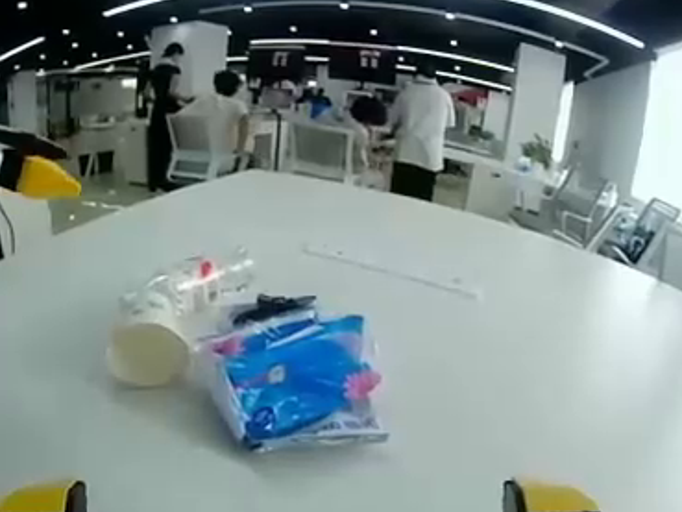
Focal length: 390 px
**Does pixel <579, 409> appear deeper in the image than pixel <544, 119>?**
no

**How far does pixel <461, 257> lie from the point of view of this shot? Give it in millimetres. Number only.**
726

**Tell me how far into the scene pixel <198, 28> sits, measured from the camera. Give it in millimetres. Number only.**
4853

